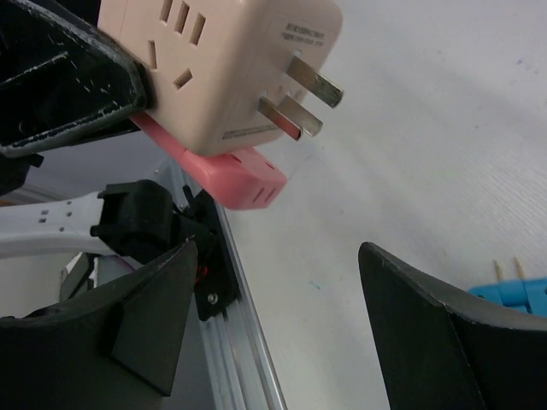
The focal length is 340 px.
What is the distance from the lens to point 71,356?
0.203 feet

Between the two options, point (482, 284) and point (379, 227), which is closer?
point (482, 284)

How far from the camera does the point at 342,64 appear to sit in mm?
430

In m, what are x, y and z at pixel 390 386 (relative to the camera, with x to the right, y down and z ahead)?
(0.036, 0.058, 0.109)

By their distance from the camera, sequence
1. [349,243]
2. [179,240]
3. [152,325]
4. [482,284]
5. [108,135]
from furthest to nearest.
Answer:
[179,240], [349,243], [482,284], [108,135], [152,325]

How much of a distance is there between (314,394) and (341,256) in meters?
0.13

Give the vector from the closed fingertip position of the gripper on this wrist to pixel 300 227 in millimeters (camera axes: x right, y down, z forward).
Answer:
(24, 2, 233)

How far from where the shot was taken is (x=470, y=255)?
25.5 centimetres

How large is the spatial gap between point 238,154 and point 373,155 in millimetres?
247

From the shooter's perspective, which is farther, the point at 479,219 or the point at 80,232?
the point at 80,232

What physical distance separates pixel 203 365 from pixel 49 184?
47.9cm

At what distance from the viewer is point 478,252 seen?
0.25 metres

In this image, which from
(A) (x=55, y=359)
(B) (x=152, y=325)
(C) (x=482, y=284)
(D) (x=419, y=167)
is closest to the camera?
(A) (x=55, y=359)

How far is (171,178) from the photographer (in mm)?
636

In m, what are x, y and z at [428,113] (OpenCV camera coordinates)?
(0.143, -0.094, 0.322)

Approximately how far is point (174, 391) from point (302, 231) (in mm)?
265

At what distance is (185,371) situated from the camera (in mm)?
422

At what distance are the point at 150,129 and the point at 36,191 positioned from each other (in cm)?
64.5

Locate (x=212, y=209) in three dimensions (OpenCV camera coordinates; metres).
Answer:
(-0.099, -0.001, 0.489)

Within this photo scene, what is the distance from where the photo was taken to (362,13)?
1.438 ft

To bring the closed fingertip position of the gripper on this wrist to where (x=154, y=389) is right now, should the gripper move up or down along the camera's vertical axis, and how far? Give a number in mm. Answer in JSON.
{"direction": "down", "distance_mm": 37}

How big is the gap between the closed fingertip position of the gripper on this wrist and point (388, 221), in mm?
192

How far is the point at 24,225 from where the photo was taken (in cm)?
36.6

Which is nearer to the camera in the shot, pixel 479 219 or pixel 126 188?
pixel 479 219

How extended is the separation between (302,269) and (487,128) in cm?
21.5

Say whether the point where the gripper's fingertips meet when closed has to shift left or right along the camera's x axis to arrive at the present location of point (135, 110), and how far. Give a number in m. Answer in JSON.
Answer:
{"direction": "left", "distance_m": 0.044}

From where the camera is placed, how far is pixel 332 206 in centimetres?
36.1
